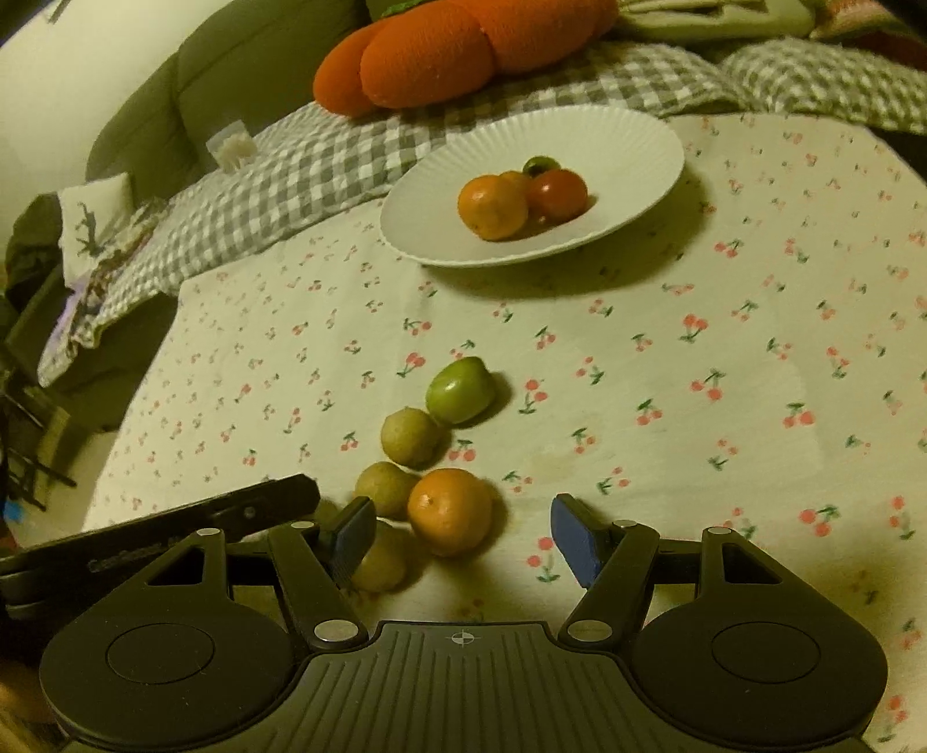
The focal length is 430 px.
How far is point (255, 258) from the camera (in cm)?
44.3
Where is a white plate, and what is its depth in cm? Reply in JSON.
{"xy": [629, 158], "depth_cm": 24.9}
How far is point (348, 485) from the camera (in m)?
0.215
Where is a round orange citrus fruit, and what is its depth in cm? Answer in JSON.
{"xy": [449, 505], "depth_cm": 16.3}
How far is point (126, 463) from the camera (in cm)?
33.2
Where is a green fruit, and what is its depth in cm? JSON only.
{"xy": [462, 390], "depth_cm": 19.7}
